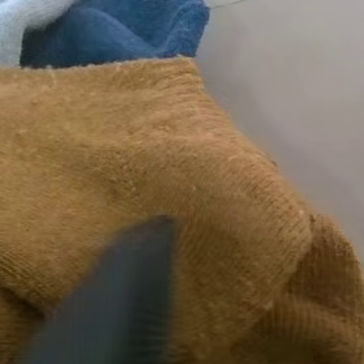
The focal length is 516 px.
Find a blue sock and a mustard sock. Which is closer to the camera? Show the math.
Blue sock: pixel (127, 22), depth: about 20.3 cm
Mustard sock: pixel (74, 180), depth: about 11.2 cm
Compare the depths: 11.2 < 20.3
Answer: mustard sock
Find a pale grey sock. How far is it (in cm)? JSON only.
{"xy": [9, 4], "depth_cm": 18.9}
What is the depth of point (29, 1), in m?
0.189
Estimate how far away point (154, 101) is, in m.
0.140
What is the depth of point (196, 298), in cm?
9.9
